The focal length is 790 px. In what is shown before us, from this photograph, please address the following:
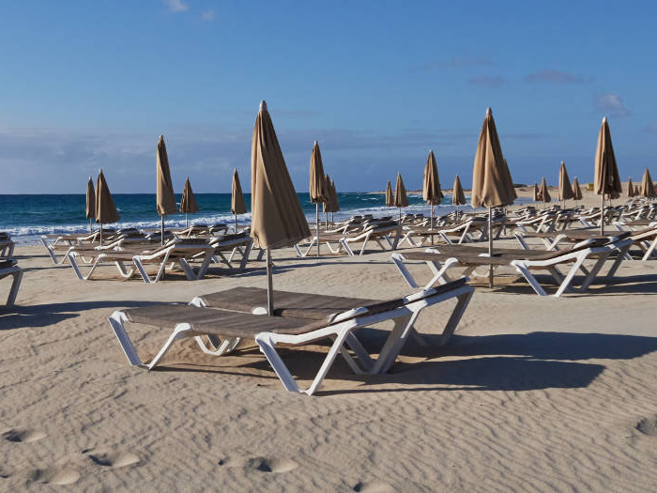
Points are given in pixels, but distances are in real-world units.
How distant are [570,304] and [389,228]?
7714 millimetres

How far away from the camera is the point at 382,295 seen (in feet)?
26.7

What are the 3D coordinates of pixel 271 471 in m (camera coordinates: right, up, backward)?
(-0.22, -0.86, -3.02)

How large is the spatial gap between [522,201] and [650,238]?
56.4 metres

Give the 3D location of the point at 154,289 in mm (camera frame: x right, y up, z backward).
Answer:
(-2024, -502, -8973)

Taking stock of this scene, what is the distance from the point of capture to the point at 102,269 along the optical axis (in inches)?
481

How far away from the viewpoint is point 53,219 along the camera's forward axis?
45.2 meters

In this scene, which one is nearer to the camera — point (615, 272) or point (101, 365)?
point (101, 365)

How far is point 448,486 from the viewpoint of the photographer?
292cm

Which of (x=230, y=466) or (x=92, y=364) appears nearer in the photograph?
(x=230, y=466)

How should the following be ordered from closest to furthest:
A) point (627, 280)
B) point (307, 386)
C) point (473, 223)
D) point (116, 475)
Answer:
point (116, 475) → point (307, 386) → point (627, 280) → point (473, 223)

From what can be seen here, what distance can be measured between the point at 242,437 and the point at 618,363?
237cm

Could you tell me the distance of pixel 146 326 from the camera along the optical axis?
19.6ft

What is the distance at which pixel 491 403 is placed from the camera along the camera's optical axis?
398 cm

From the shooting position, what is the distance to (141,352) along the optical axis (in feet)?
17.1

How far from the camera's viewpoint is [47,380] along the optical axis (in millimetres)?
4366

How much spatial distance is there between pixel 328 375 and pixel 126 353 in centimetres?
126

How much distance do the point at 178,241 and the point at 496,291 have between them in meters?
4.29

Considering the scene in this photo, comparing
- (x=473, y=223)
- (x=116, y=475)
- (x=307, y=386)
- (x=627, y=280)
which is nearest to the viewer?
(x=116, y=475)

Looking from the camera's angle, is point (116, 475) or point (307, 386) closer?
point (116, 475)

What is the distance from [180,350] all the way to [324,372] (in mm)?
1580

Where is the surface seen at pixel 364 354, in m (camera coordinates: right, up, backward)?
(0.20, -0.63, -4.68)

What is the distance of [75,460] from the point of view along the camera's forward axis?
3064mm
